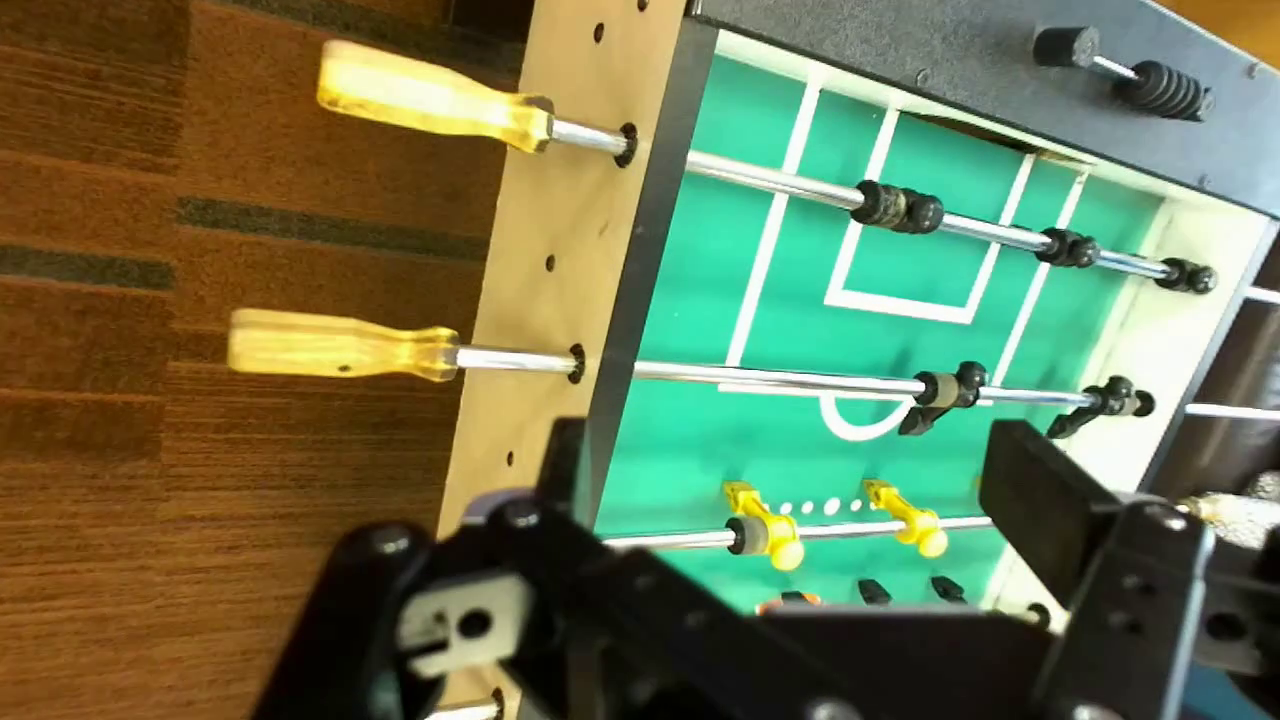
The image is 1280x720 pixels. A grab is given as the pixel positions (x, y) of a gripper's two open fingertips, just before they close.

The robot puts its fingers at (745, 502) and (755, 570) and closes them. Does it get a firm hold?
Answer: Yes

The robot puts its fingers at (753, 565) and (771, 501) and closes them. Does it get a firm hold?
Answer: Yes

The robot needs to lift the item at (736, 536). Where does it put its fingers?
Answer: [[751, 571], [763, 497]]

